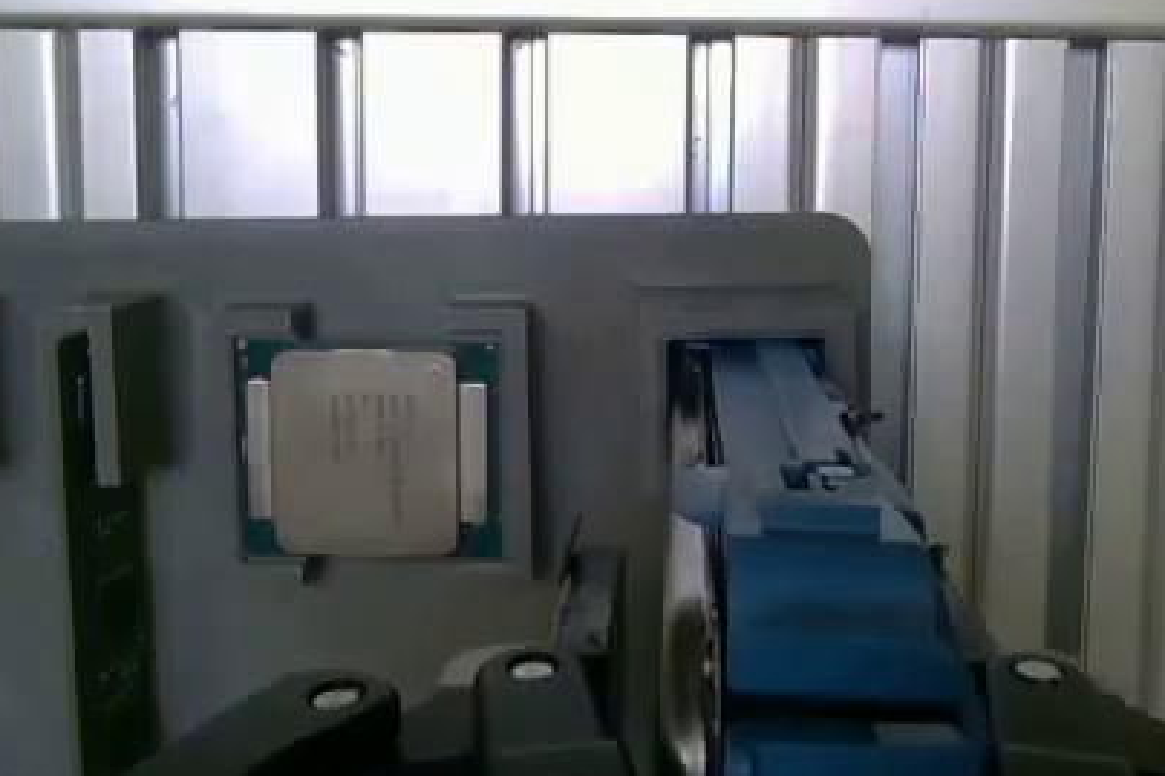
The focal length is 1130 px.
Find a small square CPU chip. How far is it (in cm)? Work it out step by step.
Position in the image: (361, 451)
Edges: (361, 350), (361, 558)
Span in pixels = 558 - 350 = 208 px
Real span ≈ 4.3 cm
Distance = focal length × real span / span in pixels = 1130 × 4.3 / 208 = 23.4 cm
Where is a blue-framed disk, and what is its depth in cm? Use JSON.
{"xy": [823, 624], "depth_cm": 10.0}
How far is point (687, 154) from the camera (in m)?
0.242
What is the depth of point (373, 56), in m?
0.241
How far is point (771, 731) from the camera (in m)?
0.094
